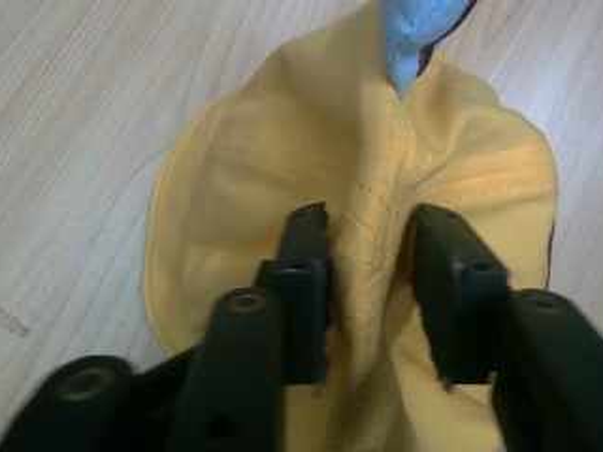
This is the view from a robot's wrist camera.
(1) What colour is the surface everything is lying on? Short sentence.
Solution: The surface is a pale beige wood-grain.
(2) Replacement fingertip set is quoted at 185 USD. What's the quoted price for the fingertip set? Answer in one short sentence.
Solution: The fingertip set is quoted at 185 USD.
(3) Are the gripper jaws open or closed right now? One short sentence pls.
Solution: The jaws are partly open, with a fold of fabric between them.
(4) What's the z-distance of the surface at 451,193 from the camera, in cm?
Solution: The picture puts the surface at 451,193 at a depth of 13.7 cm.
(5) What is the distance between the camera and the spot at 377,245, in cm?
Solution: As far as I can tell, the spot at 377,245 is 9.0 cm from the camera.
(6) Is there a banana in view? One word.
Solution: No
